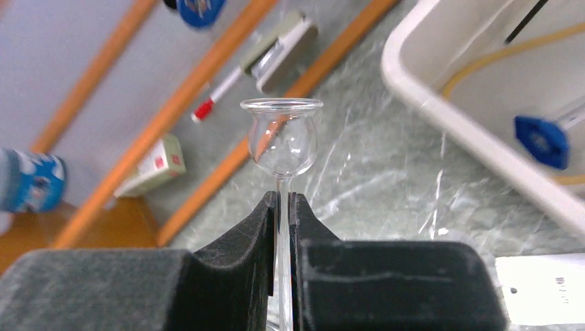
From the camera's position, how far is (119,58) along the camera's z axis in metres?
0.52

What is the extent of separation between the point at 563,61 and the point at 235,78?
1.200ft

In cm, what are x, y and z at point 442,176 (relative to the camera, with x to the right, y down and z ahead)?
(15.3, 1.3, 31.5)

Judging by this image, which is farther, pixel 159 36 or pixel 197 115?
pixel 159 36

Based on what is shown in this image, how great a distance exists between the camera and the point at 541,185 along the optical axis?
6.38 inches

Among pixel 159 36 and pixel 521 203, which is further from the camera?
pixel 159 36

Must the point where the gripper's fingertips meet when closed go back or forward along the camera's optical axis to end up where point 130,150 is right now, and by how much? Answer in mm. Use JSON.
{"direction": "forward", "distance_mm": 134}

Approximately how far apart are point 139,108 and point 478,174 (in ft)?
1.64

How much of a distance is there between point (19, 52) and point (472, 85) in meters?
0.57

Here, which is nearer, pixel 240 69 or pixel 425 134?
pixel 425 134

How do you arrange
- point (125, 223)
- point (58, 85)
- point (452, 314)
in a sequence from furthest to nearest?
1. point (58, 85)
2. point (125, 223)
3. point (452, 314)

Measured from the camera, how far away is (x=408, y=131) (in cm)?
33.5

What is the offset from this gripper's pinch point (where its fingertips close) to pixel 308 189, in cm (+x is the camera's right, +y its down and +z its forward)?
(1.8, 1.3, 22.6)

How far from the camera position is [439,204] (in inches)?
12.30

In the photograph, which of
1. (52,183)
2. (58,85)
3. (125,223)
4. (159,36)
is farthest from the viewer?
(159,36)

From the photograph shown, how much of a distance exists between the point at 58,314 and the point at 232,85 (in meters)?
0.41

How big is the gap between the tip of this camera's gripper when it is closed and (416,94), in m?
0.11

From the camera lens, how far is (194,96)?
265 mm

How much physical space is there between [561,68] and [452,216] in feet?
0.57

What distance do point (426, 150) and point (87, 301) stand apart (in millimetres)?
337

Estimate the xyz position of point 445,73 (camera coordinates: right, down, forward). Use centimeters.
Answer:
(14.2, -8.7, 28.7)

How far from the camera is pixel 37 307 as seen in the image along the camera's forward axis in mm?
30

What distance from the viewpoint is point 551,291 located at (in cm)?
26.5

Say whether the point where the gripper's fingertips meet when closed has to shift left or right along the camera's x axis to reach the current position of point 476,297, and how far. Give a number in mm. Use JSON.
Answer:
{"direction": "right", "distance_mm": 25}

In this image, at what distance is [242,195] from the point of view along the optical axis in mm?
413

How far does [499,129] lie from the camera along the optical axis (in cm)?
29.6

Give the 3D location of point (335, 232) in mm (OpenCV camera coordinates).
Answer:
(44, 80, 353)
